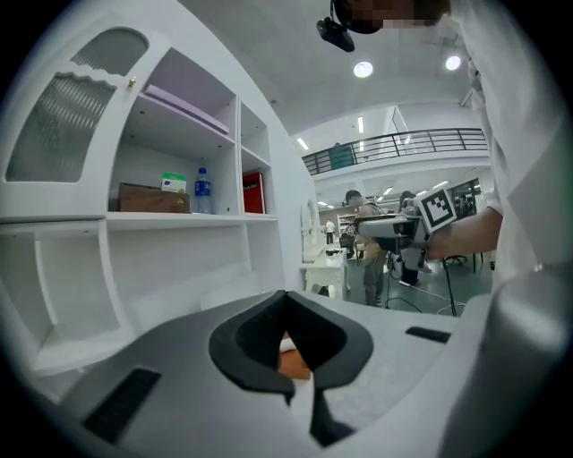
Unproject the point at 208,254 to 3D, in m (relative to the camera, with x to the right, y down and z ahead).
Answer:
(-0.392, 0.139, 0.621)

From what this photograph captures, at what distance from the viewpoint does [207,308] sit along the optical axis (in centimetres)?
50.2

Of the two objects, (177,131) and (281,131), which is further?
(281,131)

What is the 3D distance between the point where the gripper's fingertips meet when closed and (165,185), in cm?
42.0

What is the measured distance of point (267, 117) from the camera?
1.275 meters

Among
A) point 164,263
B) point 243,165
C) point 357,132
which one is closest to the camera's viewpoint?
point 164,263

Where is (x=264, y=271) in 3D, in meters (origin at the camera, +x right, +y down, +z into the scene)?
(-0.134, 0.283, 0.825)

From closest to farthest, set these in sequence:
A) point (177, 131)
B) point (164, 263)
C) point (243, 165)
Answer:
point (177, 131) < point (164, 263) < point (243, 165)

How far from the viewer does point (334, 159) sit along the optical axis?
158.49 inches

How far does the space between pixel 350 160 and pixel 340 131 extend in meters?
1.449

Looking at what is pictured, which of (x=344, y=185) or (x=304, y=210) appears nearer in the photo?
(x=304, y=210)

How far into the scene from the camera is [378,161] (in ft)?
11.087

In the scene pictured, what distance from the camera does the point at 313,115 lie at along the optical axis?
387.2 centimetres

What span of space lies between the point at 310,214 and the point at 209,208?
168.8 cm

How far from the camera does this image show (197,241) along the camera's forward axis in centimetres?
57.8

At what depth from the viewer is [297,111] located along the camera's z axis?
3875 mm

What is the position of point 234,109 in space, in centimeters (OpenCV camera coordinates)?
(-24.0, -55.0, 48.8)

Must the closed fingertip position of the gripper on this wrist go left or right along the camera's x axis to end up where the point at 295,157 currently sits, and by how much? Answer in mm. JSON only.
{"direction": "right", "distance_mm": 130}

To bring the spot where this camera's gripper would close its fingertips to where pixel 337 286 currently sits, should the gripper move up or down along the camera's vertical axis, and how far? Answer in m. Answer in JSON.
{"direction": "down", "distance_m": 0.588}

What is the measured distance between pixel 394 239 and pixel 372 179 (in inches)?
177.30

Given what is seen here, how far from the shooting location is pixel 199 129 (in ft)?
1.158

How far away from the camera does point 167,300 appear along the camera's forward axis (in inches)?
16.16

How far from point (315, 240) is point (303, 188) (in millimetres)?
810

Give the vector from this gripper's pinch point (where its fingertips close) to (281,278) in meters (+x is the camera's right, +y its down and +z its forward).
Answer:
(-0.033, 0.257, 0.667)

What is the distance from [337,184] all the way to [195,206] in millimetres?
4279

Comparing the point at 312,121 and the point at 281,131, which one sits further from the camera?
the point at 312,121

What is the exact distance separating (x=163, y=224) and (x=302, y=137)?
5776mm
